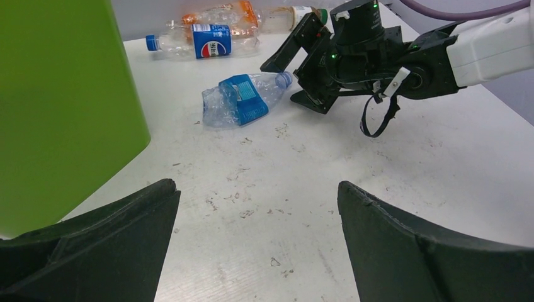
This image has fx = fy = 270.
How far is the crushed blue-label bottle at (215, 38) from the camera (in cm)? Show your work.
True size: about 7.6 cm
Edges: (193, 41), (230, 37)
Apparent size = sqrt((230 - 193)^2 + (41 - 37)^2) = 37 px
Distance from the camera = focal length * true size / apparent size = 270 * 7.6 / 37 = 55.5 cm
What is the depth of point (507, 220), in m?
0.439
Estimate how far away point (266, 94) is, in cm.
52.1
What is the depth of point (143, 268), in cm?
10.9
